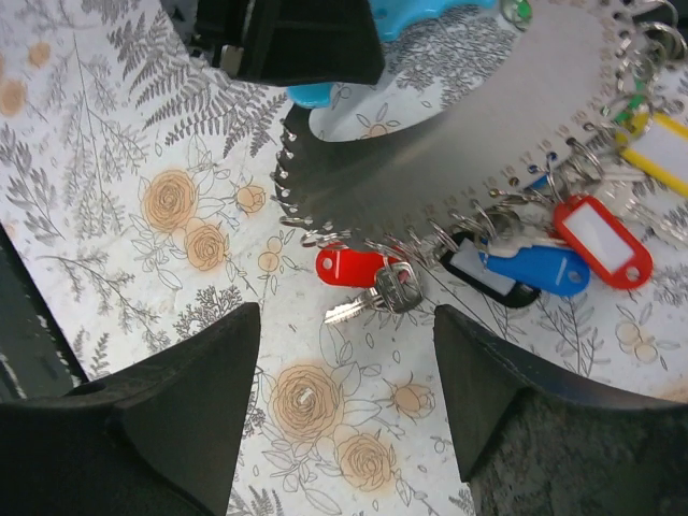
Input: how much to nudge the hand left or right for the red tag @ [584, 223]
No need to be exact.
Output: right: 10 centimetres
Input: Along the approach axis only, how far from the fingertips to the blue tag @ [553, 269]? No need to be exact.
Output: approx. 3 centimetres
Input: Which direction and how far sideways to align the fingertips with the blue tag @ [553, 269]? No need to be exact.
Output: right: 9 centimetres
